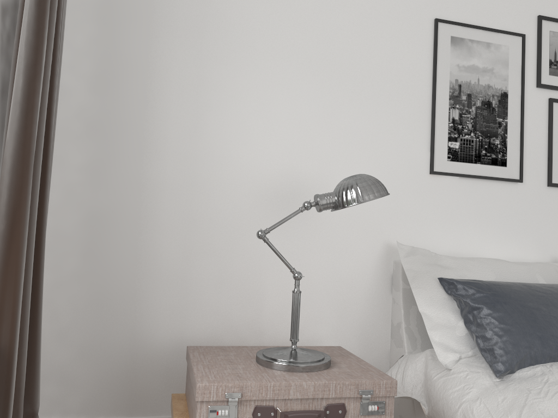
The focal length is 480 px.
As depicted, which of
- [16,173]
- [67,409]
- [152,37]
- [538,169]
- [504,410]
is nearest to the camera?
[16,173]

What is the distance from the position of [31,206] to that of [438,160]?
1.86 meters

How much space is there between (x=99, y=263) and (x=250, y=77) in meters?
1.07

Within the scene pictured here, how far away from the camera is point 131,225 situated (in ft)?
6.84

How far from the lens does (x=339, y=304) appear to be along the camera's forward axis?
2.29 metres

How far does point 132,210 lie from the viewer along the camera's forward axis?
2088 mm

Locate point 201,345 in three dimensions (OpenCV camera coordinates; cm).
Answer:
(-34, 60, 213)

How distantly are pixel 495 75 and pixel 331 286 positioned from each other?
4.69ft

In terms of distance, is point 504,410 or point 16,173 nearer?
point 16,173

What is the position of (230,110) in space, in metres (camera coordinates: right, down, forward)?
(-0.22, -0.45, 2.22)

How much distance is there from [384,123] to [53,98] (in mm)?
1509

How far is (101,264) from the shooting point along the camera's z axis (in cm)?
205

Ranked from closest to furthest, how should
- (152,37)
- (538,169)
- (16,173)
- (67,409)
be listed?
(16,173)
(67,409)
(152,37)
(538,169)

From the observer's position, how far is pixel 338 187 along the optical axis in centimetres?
178

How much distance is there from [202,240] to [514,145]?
171cm

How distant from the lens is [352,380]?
1538 mm

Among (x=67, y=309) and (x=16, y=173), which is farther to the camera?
(x=67, y=309)

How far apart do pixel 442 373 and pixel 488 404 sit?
0.27 m

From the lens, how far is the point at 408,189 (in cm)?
241

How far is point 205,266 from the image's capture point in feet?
7.05

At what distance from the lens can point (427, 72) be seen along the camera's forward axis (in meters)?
2.47

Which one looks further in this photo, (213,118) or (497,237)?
(497,237)

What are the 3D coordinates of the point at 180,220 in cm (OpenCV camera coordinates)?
(-44, 5, 214)
